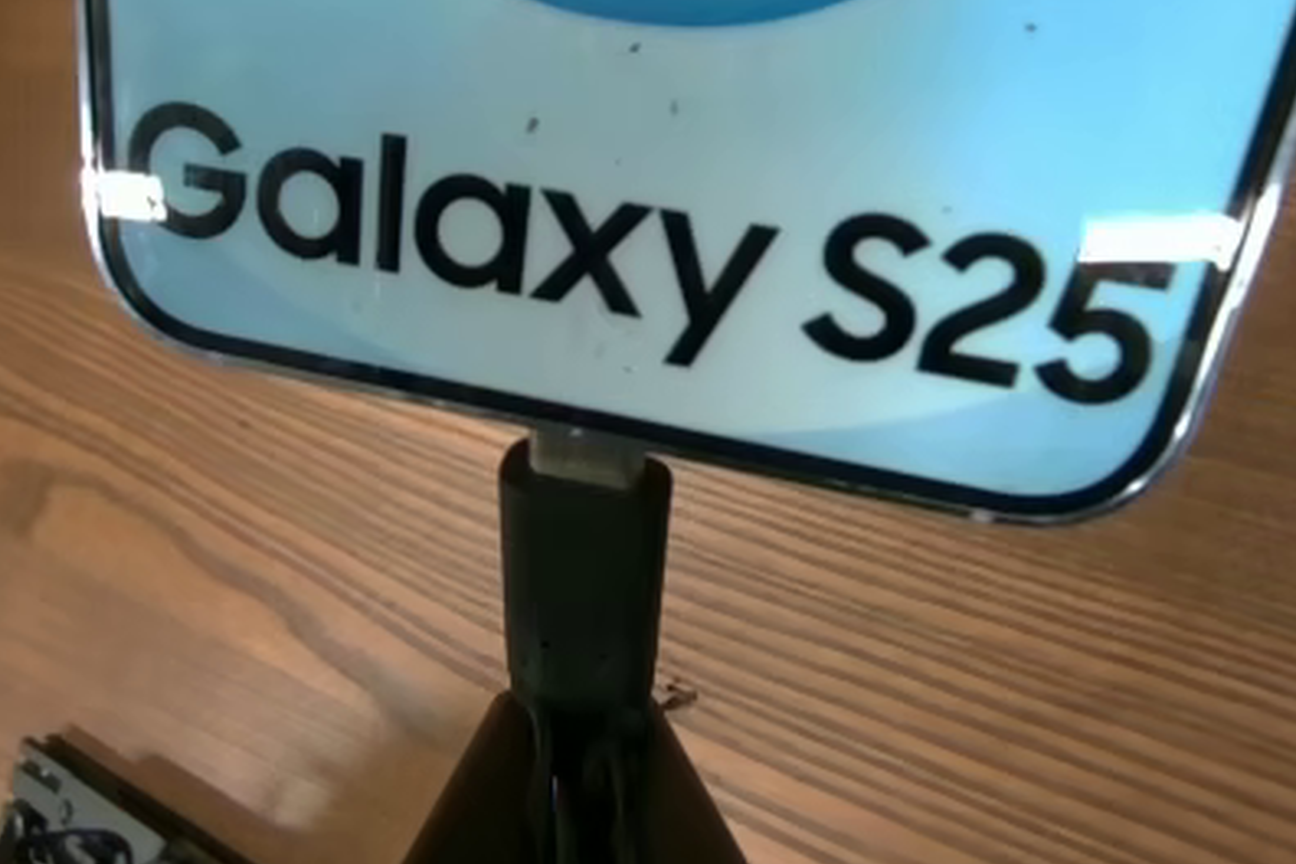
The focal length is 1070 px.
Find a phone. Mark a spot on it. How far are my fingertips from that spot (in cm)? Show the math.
Where the fingertips would meet: pixel (576, 740), depth ~ 9.5 cm
Phone: pixel (695, 109), depth ~ 6.2 cm
Forward = object depth - fingertip depth = 6.2 - 9.5 = -3.3 cm
Right of the fingertips ~ 0.7 cm
Down from the fingertips ~ -4.9 cm
Total distance = sqrt(forward**2 + right**2 + down**2) = sqrt((-3.3)**2 + 0.7**2 + (-4.9)**2) = 5.9 cm
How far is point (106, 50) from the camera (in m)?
0.067
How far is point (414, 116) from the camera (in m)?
0.065
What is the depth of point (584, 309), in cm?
6.7
